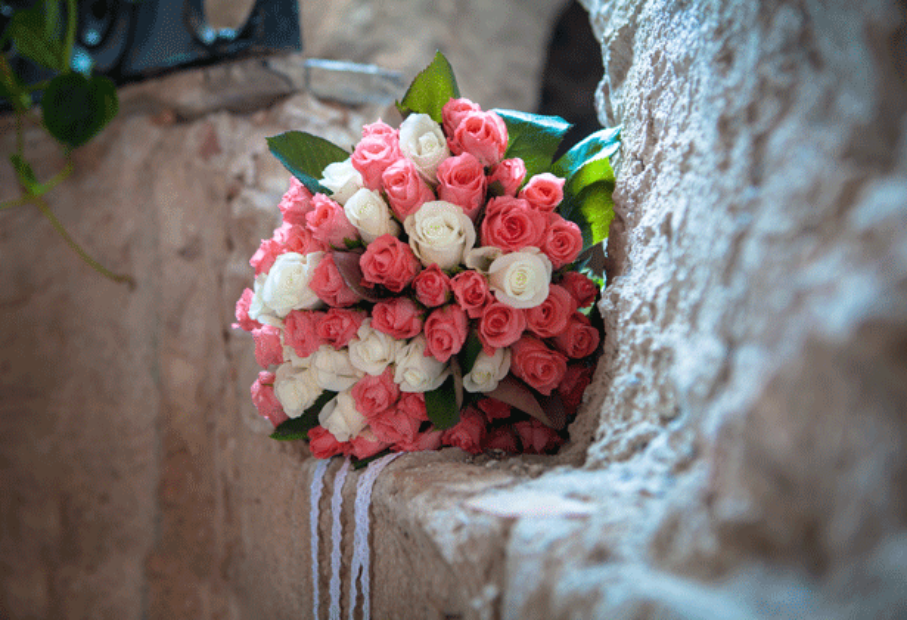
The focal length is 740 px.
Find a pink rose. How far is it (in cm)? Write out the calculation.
Pixel: (462, 183)
Edge pixels: (453, 157), (475, 217)
Apparent size = √((475 - 453)² + (217 - 157)²) = 64 px
Physical size ≈ 3.9 cm
Depth = focal length × physical size / apparent size = 740 × 3.9 / 64 = 45.1 cm
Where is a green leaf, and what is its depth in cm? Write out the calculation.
Pixel: (306, 157)
Edge pixels: (269, 138), (325, 167)
Apparent size = √((325 - 269)² + (167 - 138)²) = 63 px
Physical size ≈ 4.4 cm
Depth = focal length × physical size / apparent size = 740 × 4.4 / 63 = 51.7 cm
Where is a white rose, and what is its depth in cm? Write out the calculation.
Pixel: (440, 233)
Edge pixels: (412, 214), (466, 251)
Apparent size = √((466 - 412)² + (251 - 214)²) = 65 px
Physical size ≈ 3.9 cm
Depth = focal length × physical size / apparent size = 740 × 3.9 / 65 = 44.4 cm
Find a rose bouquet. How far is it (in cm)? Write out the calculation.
Pixel: (432, 281)
Edge pixels: (294, 437), (568, 124)
Apparent size = √((568 - 294)² + (437 - 124)²) = 416 px
Physical size ≈ 26.0 cm
Depth = focal length × physical size / apparent size = 740 × 26.0 / 416 = 46.2 cm
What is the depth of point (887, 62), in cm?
28.3
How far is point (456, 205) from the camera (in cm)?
44.8
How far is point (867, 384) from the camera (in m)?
0.252
